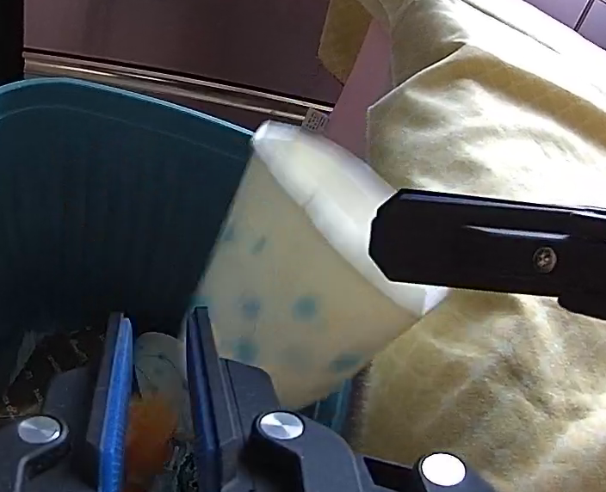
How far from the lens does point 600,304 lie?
101 mm

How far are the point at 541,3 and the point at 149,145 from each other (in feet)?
1.955

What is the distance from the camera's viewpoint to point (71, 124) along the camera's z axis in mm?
234

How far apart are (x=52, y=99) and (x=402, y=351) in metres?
0.190

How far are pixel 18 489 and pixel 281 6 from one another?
60.2cm

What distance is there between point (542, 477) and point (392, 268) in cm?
7.9

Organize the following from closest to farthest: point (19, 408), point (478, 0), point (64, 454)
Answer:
point (64, 454), point (19, 408), point (478, 0)

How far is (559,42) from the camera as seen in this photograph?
36.7cm

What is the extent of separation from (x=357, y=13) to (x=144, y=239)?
0.964ft

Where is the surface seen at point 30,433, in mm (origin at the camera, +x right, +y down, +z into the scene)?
(-42, 32, 74)

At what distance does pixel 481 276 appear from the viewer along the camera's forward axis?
0.370 ft

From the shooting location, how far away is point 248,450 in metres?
0.082

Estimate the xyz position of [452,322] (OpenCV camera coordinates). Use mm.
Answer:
(48, 24, 162)

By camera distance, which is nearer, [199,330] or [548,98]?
[199,330]

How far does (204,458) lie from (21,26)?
0.668 metres

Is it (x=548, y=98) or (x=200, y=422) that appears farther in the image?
(x=548, y=98)

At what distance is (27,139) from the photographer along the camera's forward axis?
0.750 ft

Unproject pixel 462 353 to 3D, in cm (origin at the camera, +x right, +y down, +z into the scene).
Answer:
(4.9, 3.2, 15.4)

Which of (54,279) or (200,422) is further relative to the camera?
(54,279)

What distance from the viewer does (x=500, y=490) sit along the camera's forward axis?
124 mm

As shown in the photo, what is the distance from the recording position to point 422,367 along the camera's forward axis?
0.520 ft

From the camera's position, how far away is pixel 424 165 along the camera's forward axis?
209 millimetres

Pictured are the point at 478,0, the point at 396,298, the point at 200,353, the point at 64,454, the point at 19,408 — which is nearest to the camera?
the point at 64,454
